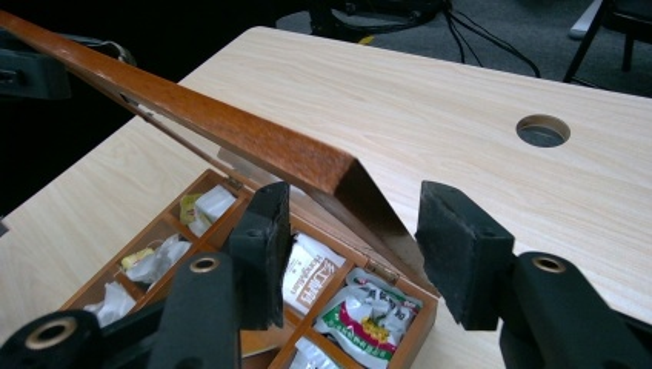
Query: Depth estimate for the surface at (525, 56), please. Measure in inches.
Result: Somewhere near 52.7 inches.
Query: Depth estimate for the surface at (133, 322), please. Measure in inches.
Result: Somewhere near 2.5 inches.
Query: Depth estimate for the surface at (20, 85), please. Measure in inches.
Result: Somewhere near 7.2 inches.
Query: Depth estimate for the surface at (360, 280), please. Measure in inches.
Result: Somewhere near 9.8 inches.
